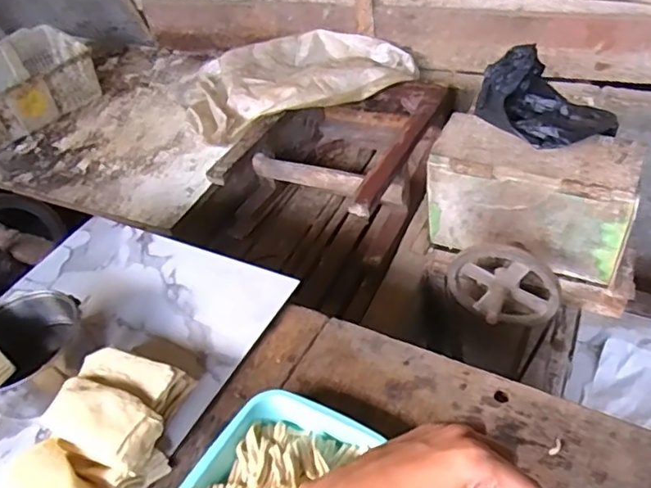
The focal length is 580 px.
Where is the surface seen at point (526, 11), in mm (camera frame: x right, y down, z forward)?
(569, -655, 1592)

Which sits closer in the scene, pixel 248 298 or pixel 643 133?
pixel 248 298

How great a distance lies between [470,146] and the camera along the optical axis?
1.009m

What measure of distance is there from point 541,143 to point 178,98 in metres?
1.239

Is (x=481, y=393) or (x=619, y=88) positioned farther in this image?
(x=619, y=88)

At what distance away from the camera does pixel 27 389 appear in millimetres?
812

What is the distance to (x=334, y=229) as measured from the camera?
1.578m

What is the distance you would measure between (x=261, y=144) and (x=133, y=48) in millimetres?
932

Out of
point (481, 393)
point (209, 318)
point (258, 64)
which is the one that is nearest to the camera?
point (481, 393)

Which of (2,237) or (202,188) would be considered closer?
(2,237)

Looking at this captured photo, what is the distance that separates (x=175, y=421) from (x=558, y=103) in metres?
0.830

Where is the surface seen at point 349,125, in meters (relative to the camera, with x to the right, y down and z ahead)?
(0.077, -0.371, 1.807)

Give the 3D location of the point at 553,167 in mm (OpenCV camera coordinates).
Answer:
(379, -127, 936)

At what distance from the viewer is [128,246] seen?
42.72 inches

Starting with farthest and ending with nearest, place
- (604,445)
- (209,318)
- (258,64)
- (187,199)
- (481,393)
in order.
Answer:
1. (258,64)
2. (187,199)
3. (209,318)
4. (481,393)
5. (604,445)

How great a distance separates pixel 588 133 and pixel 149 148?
1227mm

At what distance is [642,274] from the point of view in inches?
76.34

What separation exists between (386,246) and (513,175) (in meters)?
0.511

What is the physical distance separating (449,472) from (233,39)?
1.933 metres

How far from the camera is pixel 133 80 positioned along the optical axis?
2082 millimetres

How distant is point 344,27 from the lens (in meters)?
1.812

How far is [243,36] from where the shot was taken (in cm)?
203.4

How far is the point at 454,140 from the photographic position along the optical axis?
40.25 inches
